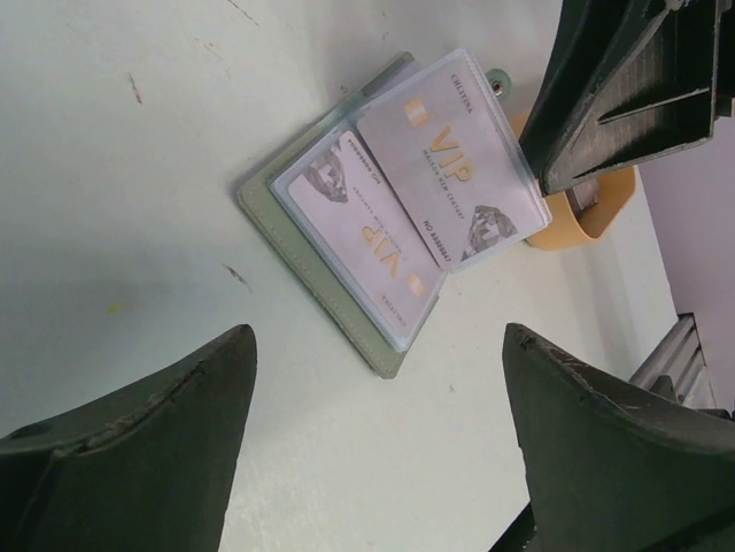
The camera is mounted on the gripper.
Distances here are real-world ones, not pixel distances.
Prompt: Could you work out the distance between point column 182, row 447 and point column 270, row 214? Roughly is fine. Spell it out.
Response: one hundred twelve millimetres

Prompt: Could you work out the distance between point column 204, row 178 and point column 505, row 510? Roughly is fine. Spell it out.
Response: two hundred thirty-three millimetres

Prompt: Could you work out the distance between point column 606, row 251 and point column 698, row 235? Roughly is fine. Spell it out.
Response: two hundred seventy-three millimetres

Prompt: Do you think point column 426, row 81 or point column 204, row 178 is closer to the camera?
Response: point column 204, row 178

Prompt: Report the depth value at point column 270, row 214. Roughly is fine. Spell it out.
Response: one hundred ninety-two millimetres

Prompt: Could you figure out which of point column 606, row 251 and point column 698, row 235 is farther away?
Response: point column 698, row 235

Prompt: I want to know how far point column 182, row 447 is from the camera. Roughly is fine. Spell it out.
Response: ninety-five millimetres

